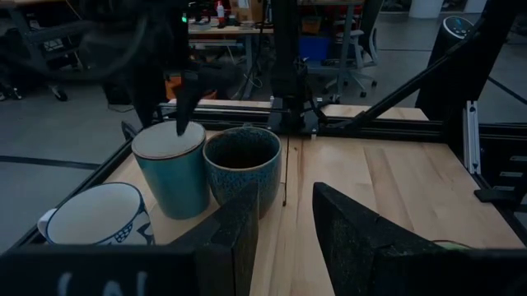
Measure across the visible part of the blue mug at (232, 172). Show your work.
Real size ≈ 8.9 cm
Edges: (207, 172), (280, 172)
Apparent size = 280 - 207 = 73 px
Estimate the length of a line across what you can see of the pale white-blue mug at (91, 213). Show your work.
Real size ≈ 10.4 cm
Edges: (44, 213), (147, 213)
Apparent size = 147 - 44 = 103 px
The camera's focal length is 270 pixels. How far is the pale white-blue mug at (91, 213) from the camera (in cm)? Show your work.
Distance = focal length × real size / apparent size = 270 × 10.4 / 103 = 27.3 cm
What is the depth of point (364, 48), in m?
3.12
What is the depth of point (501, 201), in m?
0.46
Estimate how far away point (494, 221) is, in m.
0.42
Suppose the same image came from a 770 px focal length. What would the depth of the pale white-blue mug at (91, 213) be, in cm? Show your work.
Distance = focal length × real size / apparent size = 770 × 10.4 / 103 = 77.7 cm
